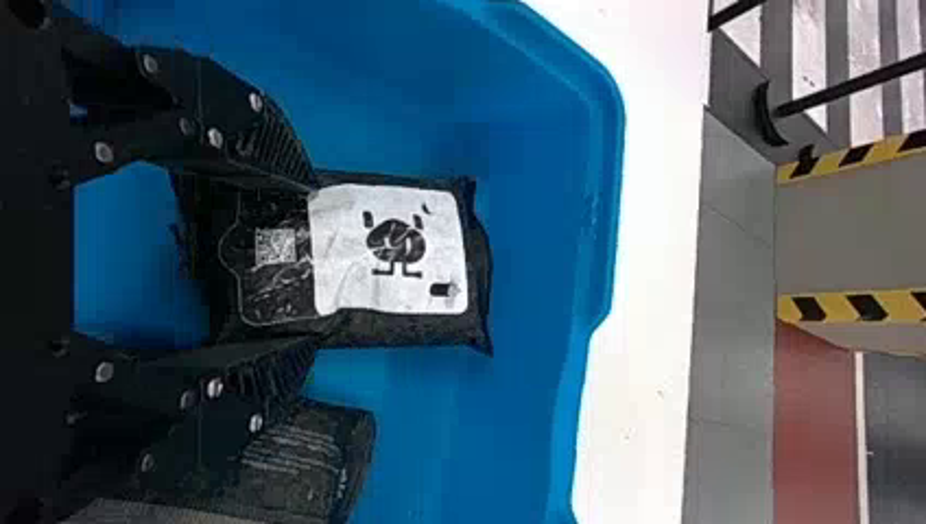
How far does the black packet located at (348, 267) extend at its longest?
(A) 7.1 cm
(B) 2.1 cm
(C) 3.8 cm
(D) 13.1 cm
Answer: D
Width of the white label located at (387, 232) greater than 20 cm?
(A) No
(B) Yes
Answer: A
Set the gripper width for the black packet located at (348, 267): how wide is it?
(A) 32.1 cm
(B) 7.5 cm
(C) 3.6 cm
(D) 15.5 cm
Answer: B
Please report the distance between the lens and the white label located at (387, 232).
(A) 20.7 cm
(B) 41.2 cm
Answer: A
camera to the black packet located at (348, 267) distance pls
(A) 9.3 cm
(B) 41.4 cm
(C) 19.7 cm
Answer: C
